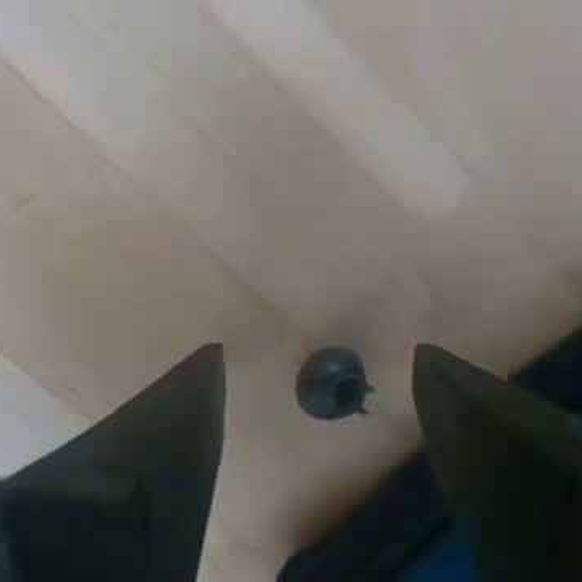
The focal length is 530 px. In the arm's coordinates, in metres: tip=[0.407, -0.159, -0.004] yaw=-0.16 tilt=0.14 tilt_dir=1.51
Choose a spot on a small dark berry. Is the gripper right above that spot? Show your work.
Small dark berry: at (330, 385)
Where the gripper would land: (325, 380)
Error right in the image ≈ 0.000 m
Error up in the image ≈ 0.000 m
Image right, in the arm's axes = (cos(yaw), sin(yaw)) = (cos(-0.16), sin(-0.16)) = (0.987, -0.159)
Image up, in the arm's axes = (-sin(yaw), cos(yaw)) = (0.159, 0.987)
Move = error right × image right + error up × image up = 0.000 × (0.987, -0.159) + 0.000 × (0.159, 0.987) = (0.000, 0.000) m
Goal = tip + move = (0.407, -0.159) + (0.000, 0.000) = (0.407, -0.159) m
Distance to move = √(0.000² + 0.000²) = 0.000 m
Lined up (within 0.02 m)? 0.000 < 0.02, so yes
